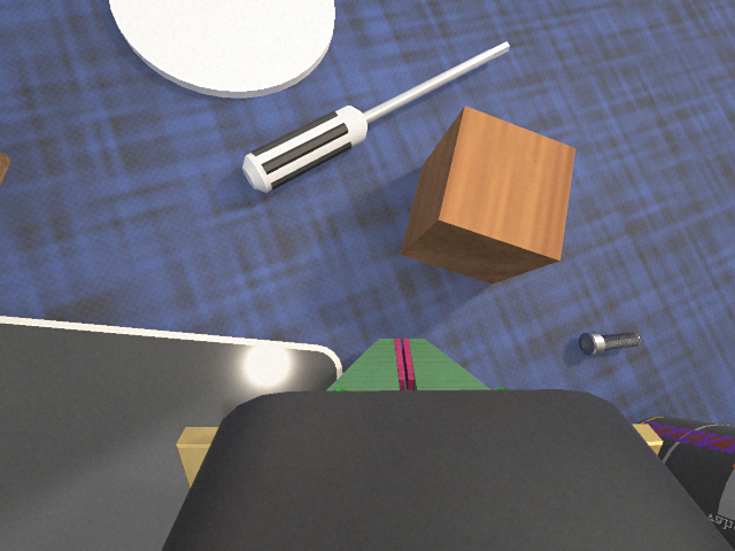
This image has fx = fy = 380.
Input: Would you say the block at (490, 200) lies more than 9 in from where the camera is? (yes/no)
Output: No
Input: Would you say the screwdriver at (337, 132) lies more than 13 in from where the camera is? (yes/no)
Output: No
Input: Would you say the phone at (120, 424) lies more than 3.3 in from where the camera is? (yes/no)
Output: Yes
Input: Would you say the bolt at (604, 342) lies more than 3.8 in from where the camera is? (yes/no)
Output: Yes
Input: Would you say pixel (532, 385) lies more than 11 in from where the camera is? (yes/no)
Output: No
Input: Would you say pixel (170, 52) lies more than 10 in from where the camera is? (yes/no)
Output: No
